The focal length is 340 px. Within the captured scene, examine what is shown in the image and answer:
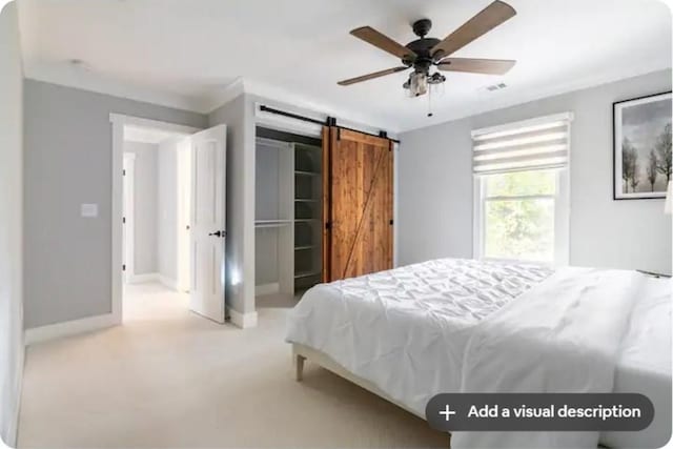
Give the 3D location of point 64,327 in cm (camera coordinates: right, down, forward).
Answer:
(-252, 95, 313)

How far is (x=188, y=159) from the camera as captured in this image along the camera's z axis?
4895 mm

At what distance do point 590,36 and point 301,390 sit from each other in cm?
330

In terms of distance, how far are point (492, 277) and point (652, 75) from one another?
2467 mm

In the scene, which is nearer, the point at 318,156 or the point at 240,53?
the point at 240,53

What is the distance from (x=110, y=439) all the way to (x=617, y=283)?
299 centimetres

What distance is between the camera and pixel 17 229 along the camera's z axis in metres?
2.04

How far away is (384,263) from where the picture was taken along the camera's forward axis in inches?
195

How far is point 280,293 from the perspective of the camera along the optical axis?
495 cm

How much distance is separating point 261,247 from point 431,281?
316 centimetres

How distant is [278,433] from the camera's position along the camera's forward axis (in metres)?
1.74

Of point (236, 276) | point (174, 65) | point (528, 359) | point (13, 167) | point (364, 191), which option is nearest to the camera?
point (528, 359)

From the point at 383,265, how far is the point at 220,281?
2.35m

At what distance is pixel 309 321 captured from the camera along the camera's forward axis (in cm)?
215

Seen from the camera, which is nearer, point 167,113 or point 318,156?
point 167,113

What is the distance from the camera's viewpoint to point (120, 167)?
11.4 ft

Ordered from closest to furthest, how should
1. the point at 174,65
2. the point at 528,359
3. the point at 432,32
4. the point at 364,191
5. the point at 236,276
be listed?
1. the point at 528,359
2. the point at 432,32
3. the point at 174,65
4. the point at 236,276
5. the point at 364,191

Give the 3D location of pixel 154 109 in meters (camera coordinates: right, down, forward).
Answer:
(-1.98, -1.24, 3.67)

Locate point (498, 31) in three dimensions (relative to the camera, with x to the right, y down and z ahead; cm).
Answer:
(118, -140, 245)

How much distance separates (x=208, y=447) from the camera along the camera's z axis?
5.38ft

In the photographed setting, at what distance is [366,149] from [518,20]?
249cm

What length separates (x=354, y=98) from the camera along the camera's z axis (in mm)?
3934
